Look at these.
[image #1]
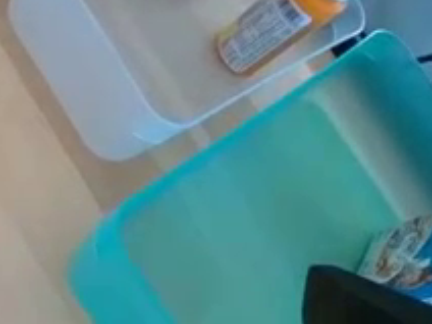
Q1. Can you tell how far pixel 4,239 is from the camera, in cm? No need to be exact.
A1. 31 centimeters

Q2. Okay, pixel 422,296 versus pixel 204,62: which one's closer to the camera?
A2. Pixel 422,296

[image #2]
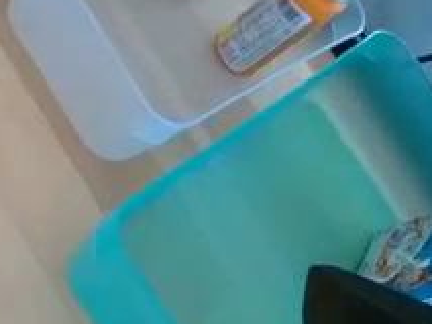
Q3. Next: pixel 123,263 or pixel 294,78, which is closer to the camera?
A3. Pixel 123,263

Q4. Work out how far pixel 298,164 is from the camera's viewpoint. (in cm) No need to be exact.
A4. 45 centimeters

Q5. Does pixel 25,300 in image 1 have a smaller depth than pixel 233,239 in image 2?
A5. Yes

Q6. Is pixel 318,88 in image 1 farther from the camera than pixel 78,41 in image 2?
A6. Yes

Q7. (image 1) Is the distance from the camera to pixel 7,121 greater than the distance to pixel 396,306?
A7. Yes

